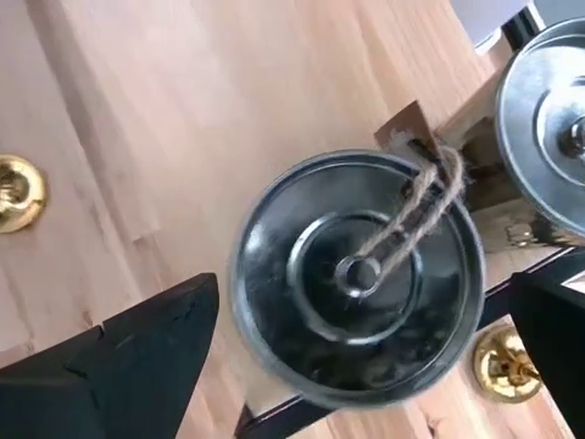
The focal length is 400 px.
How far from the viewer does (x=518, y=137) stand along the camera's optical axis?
0.119m

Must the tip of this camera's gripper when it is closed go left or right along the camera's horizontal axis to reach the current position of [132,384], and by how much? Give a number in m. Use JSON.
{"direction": "left", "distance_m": 0.050}

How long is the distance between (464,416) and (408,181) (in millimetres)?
294

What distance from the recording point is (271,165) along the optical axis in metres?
0.210

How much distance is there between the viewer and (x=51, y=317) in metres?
0.349

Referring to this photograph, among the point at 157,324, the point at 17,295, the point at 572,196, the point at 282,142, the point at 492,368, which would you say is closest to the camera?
the point at 157,324

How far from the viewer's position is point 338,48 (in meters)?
0.216

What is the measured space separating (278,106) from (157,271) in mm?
204

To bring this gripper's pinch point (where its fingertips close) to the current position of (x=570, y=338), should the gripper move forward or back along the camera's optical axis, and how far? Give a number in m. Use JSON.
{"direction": "back", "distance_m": 0.030}

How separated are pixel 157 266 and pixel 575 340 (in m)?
0.327

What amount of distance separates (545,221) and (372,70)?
0.429ft

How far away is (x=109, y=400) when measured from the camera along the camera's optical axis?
0.065 meters

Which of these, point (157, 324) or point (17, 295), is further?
point (17, 295)

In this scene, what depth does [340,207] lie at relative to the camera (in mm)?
134

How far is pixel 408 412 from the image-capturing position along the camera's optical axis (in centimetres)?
33.0

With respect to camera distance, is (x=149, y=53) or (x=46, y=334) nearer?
(x=149, y=53)

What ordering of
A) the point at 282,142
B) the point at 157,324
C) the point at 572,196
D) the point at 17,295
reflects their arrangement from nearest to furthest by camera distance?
the point at 157,324
the point at 572,196
the point at 282,142
the point at 17,295

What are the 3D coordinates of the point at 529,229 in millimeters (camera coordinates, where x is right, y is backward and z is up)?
(88, -137, -4)

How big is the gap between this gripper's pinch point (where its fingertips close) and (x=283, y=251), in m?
0.036

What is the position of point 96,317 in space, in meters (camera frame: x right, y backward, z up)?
(-0.163, -0.349, -0.083)

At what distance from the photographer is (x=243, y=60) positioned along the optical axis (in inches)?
8.53

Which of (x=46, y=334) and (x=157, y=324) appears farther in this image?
(x=46, y=334)

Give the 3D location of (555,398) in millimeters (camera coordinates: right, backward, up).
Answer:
(60, -84, -41)

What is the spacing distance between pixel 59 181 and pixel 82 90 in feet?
0.272

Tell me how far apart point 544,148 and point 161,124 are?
17.8 cm

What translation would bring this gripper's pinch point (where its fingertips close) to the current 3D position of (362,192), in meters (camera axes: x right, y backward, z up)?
(0.002, -0.025, 0.028)

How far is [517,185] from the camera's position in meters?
0.118
